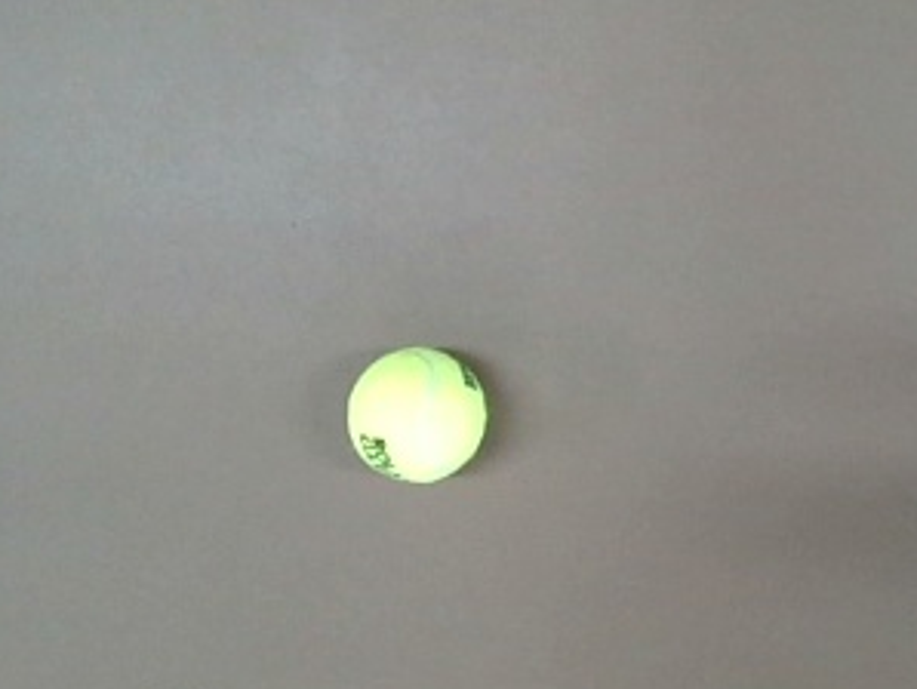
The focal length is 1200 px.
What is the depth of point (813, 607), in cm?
64.6
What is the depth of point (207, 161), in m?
0.62
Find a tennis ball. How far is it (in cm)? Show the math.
Position in the image: (416, 401)
Edge pixels: (349, 415), (484, 415)
Span in pixels = 484 − 349 = 135 px
True span ≈ 6.6 cm
Depth = focal length × true span / span in pixels = 1200 × 6.6 / 135 = 58.7 cm
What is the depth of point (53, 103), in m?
0.62
